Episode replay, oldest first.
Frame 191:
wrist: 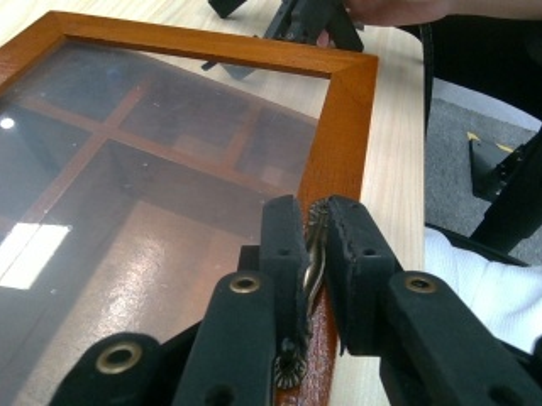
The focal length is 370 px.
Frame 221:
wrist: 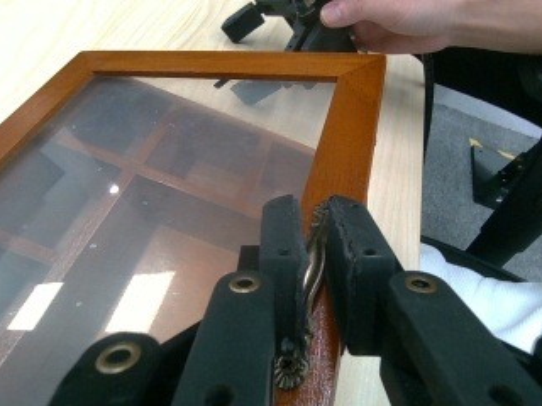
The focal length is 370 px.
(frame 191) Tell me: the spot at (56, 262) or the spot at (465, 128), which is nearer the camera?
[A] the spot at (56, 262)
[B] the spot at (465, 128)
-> [A] the spot at (56, 262)
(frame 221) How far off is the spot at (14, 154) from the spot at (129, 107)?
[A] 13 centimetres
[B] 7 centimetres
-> [B] 7 centimetres
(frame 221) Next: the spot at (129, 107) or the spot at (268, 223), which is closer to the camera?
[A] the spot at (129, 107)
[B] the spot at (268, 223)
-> [B] the spot at (268, 223)
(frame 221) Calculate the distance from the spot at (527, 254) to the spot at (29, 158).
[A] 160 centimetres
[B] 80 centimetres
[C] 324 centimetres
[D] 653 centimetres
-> [A] 160 centimetres
